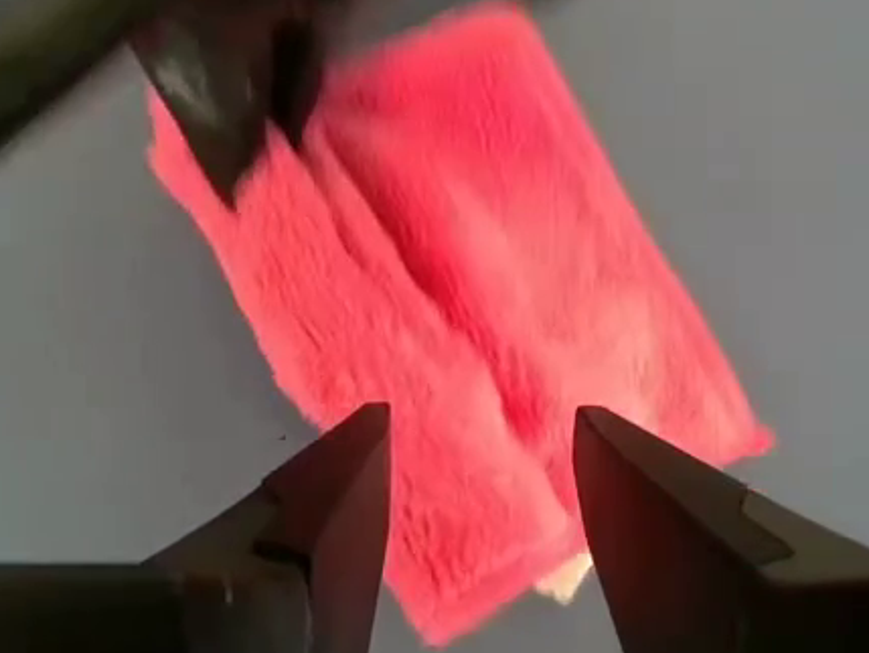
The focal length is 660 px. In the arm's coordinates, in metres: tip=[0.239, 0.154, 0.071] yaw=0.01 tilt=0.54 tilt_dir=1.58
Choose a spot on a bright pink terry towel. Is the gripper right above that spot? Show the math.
Bright pink terry towel: pixel (503, 319)
Going straight down, the gripper lands at: (456, 437)
Error right in the image ≈ 0.014 m
Error up in the image ≈ 0.035 m
Image right, in the arm's axes = (cos(yaw), sin(yaw)) = (cos(0.01), sin(0.01)) = (1.000, 0.010)
Image up, in the arm's axes = (-sin(yaw), cos(yaw)) = (-0.010, 1.000)
Move = error right * image right + error up * image up = 0.014 * (1.000, 0.010) + 0.035 * (-0.010, 1.000) = (0.014, 0.035) m
Target = tip + move = (0.239, 0.154) + (0.014, 0.035) = (0.253, 0.189) m
Length of the move = sqrt(0.014^2 + 0.035^2) = 0.038 m
Lined up (within 0.02 m)? 0.038 >= 0.02, so no
